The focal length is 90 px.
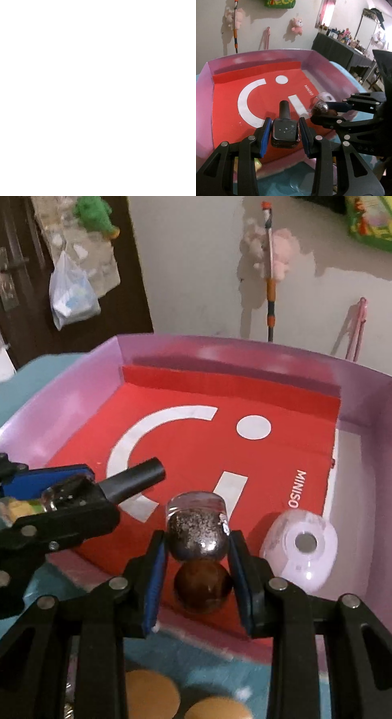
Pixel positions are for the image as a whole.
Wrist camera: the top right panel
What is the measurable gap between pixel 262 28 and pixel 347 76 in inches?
40.11

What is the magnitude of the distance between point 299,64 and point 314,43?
130.8 centimetres

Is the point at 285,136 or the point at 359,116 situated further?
the point at 359,116

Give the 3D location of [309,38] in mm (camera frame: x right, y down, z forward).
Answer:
(264, -902, 1206)

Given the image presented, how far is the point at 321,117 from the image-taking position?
0.13 meters

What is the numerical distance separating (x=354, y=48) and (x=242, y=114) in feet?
5.62

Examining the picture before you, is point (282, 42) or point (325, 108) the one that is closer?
point (325, 108)

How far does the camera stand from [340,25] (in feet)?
3.80

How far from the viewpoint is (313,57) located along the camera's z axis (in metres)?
0.28

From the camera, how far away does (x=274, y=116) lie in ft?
0.56

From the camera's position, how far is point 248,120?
149mm

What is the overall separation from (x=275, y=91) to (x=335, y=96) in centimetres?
16.6

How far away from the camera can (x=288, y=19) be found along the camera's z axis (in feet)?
2.77

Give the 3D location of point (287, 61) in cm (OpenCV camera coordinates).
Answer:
(-1.8, -10.8, 25.8)

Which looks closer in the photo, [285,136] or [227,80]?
[285,136]

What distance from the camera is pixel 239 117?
5.84 inches

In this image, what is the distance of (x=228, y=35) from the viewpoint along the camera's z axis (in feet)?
2.14
